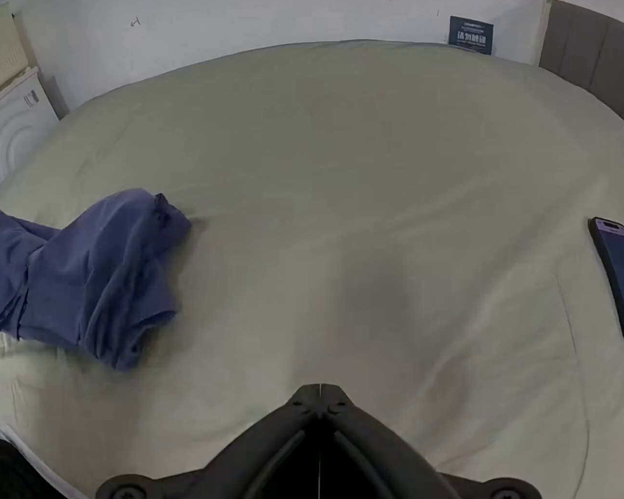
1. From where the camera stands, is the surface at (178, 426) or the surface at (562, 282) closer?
The surface at (178, 426).
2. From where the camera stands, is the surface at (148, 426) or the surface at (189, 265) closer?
The surface at (148, 426).
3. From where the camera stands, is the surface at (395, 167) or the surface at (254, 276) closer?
The surface at (254, 276).
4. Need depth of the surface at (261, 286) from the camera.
7.9 in.
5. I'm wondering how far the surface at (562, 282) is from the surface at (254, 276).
10.1 in.
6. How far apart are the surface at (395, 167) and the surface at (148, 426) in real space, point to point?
12.2 in.
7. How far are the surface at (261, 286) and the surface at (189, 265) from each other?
2.8 in.
